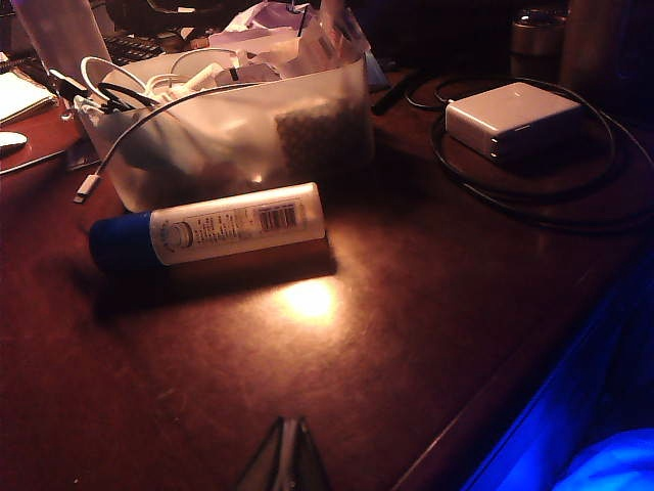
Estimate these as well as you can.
> From the camera's point of view, is the liquid glue at <209, 228> more than 500 millimeters away?
no
> How far is the translucent box at <235, 142> from where the picture was taken? Answer in a sentence.
I'd estimate 356 millimeters.
> What distance is the white power brick at <512, 120> from the camera at? Tell me briefly.
Estimated at 358 millimeters.
> In this picture, how far from the camera is the spot at pixel <357, 367>? Tell me briefly.
Estimated at 228 millimeters.
> Is it the case that the spot at pixel <620, 40> is closer to the camera than the spot at pixel <9, 204>?
yes
> How much distance lies between the spot at pixel <392, 95> and the white power brick at <512, 120>, point to point? Answer in a sentence.
It comes to 178 millimeters.
> camera to the spot at pixel <93, 198> longer than camera to the spot at pixel <613, 286>?
yes
